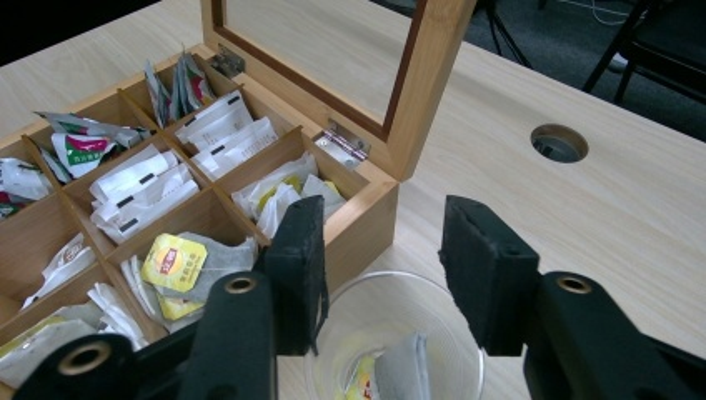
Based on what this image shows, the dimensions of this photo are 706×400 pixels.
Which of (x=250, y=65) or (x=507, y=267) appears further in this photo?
(x=250, y=65)

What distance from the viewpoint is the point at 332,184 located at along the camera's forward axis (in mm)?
255

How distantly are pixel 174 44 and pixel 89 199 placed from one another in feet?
0.972

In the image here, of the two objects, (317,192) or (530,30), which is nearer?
(317,192)

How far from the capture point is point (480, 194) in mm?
301

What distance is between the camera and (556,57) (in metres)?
1.440

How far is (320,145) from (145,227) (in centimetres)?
11.5

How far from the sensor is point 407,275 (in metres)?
0.260

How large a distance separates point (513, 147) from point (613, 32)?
65.52 inches

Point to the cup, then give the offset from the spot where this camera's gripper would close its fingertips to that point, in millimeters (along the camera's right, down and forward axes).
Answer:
(433, 320), offset (46, 74, 129)

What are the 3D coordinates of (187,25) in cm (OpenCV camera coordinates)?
(-21.9, -23.1, 47.8)

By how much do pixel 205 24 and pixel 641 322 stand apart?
1.288 feet

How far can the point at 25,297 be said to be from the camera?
0.803ft

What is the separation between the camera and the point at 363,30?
0.207 meters

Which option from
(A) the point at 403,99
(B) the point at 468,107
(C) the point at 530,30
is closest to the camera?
(A) the point at 403,99

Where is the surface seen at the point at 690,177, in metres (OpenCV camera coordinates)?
(0.284, -0.018, 0.302)

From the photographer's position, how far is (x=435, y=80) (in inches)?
6.97

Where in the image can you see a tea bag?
[400,370]

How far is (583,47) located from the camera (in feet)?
4.836
